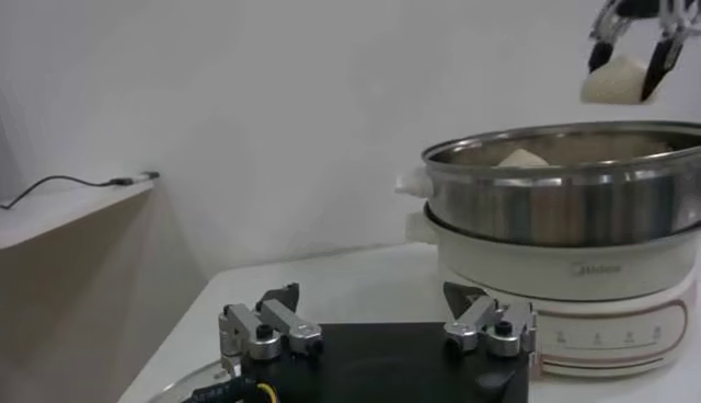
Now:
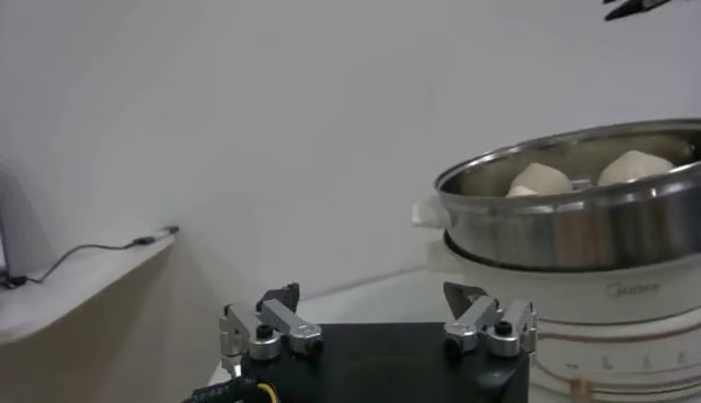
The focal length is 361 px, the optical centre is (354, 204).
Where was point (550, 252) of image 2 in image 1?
[524, 225]
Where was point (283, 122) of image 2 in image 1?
[278, 79]
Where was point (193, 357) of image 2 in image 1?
[159, 307]
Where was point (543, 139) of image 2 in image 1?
[532, 129]
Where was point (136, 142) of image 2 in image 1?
[123, 80]
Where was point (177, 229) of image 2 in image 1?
[158, 175]
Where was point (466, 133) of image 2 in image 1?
[458, 116]
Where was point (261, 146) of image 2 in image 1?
[252, 101]
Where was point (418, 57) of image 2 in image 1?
[422, 32]
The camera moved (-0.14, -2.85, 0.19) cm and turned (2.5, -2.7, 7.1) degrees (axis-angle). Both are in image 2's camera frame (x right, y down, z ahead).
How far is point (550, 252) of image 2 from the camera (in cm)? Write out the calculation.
Match in image 1: (524, 225)
Lens distortion: small
Without the rotation = (524, 225) rotated by (-2.5, 2.7, -7.1) degrees = (548, 219)
Parallax in y = 219 − 252 = -33 px
Pixels from centre = 219 − 204 = 15 px
Depth = (focal length × move down − pixels from centre × move ahead) ÷ parallax = (361 × (-2.85) − 15 × 0.19) ÷ (-33) = (-1028.85 − 2.85) ÷ (-33) = -1031.7 ÷ (-33) = 31.3 cm
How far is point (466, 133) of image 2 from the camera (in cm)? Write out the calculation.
Match in image 1: (458, 116)
Lens distortion: small
Without the rotation = (458, 116) rotated by (-2.5, 2.7, -7.1) degrees = (465, 118)
Parallax in y = 118 − 133 = -15 px
Pixels from centre = 118 − 204 = -86 px
Depth = (focal length × move down − pixels from centre × move ahead) ÷ parallax = (361 × (-2.85) − (-86) × 0.19) ÷ (-15) = (-1028.85 − (-16.34)) ÷ (-15) = -1012.51 ÷ (-15) = 67.5 cm
